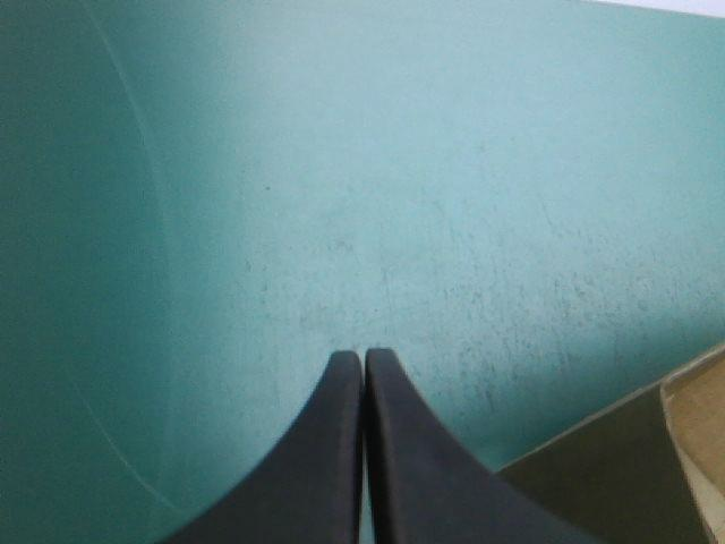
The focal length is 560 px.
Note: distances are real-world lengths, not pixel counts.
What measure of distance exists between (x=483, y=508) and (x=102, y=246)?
0.380m

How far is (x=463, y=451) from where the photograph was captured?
0.259 feet

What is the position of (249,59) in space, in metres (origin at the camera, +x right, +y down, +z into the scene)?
(-0.091, -0.155, 0.471)

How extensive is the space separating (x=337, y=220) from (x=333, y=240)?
1.7 centimetres

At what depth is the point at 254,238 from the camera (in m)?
0.416

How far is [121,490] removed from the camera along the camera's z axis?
1.114ft

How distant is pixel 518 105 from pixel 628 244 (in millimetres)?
156

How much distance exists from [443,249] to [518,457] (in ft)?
0.529

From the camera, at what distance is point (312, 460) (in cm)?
7.6

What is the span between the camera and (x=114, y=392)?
35.8cm

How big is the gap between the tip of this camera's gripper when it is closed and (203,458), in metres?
0.277

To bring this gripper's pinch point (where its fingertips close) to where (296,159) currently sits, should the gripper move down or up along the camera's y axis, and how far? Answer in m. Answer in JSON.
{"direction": "up", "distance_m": 0.100}

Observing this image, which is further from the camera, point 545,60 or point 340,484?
point 545,60

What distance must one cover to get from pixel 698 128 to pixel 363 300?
1.262 feet

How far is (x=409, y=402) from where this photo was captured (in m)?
0.092

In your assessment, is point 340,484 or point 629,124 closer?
point 340,484

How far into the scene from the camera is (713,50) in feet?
1.952

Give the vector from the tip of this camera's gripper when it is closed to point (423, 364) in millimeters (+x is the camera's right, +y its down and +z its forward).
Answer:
(47, 58, 295)

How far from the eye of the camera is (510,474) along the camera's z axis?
1.251 feet

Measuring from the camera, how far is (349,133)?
1.539ft

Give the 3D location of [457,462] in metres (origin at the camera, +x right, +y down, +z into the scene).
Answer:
(0.013, 0.029, 0.075)

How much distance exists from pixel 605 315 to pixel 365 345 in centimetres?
20.3

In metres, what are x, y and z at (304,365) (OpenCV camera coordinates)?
(-0.038, 0.085, 0.392)

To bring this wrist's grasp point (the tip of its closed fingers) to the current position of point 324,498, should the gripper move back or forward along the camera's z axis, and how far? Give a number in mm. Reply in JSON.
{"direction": "back", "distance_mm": 53}

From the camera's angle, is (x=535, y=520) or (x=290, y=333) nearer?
(x=535, y=520)
